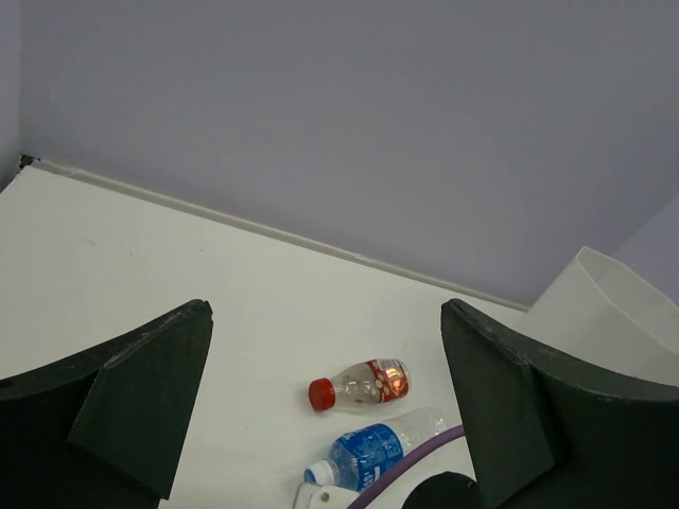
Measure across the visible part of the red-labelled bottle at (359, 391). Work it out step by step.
Physical span ~ 5.4 cm
Edges: (355, 365), (362, 406)
Span in pixels = sqrt((362 - 355)**2 + (406 - 365)**2) = 42 px
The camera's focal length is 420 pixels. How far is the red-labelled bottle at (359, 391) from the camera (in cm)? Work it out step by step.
Distance = focal length * physical span / span in pixels = 420 * 5.4 / 42 = 54.0 cm
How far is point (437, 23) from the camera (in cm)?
60.8
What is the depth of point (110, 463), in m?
0.085
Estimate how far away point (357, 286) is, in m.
0.785
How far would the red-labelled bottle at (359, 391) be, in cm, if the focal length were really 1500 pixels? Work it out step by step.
Distance = focal length * physical span / span in pixels = 1500 * 5.4 / 42 = 192.9 cm
